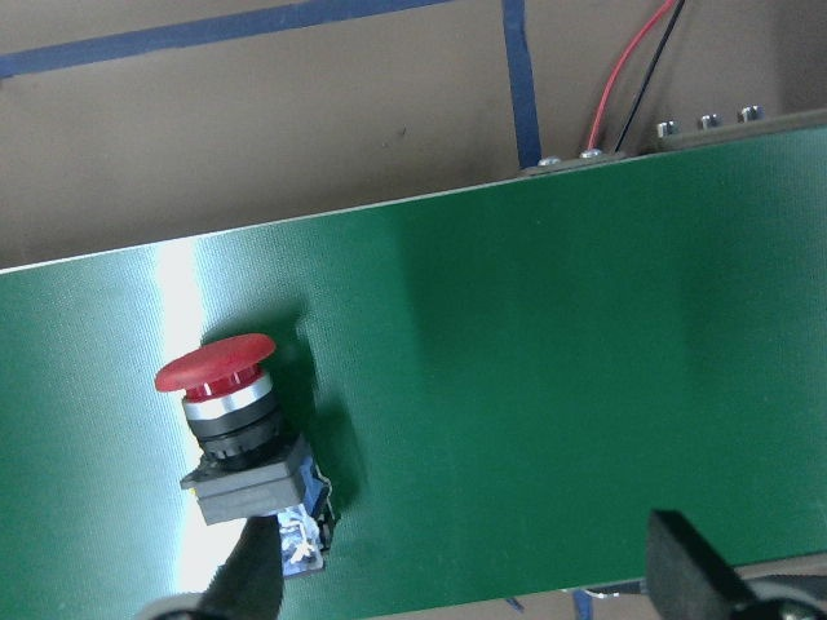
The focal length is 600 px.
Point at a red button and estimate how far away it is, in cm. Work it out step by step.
Location: (222, 367)
Opposite edges: (157, 389), (273, 350)
Size in the image = √((273 − 157)² + (389 − 350)²) = 122 px
Actual size ≈ 3.7 cm
Depth = focal length × actual size ÷ size in the image = 600 × 3.7 ÷ 122 = 18.2 cm
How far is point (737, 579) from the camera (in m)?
0.11
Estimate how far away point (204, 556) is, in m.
0.23
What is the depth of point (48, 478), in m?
0.22
